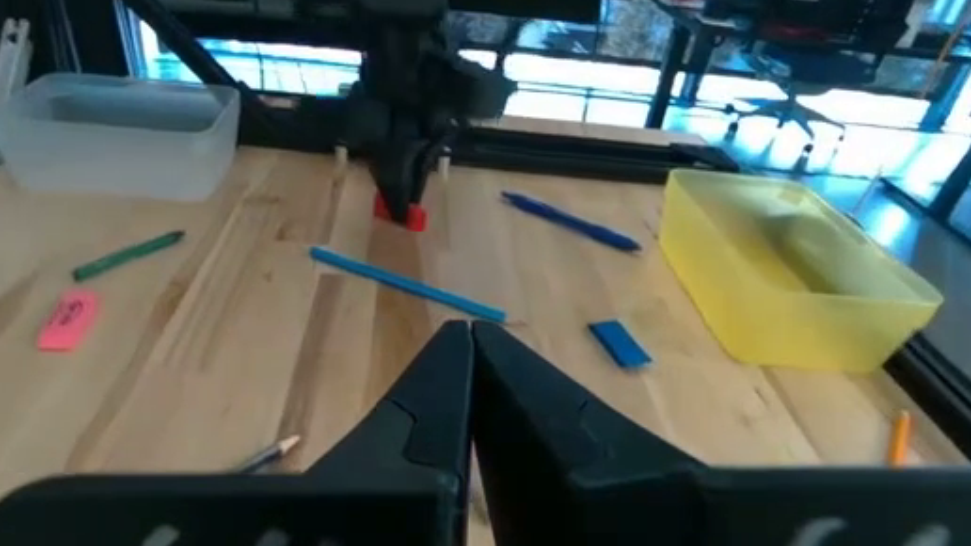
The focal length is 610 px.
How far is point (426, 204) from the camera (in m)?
0.58
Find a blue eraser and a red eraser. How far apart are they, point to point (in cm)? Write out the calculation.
Blue eraser: at (608, 332), depth ≈ 42.9 cm
Red eraser: at (413, 223), depth ≈ 52.5 cm
Offset in the image plane ≈ 16.0 cm
Depth offset = 52.5 - 42.9 = 9.6 cm
Distance = √(offset in the image plane² + depth offset²) = √(16.0² + 9.6²) = 18.7 cm
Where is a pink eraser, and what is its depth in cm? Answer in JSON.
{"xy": [70, 322], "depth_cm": 38.7}
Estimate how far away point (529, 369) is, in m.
0.08
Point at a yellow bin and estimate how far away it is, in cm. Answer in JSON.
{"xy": [810, 302], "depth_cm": 38.5}
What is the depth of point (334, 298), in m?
0.44
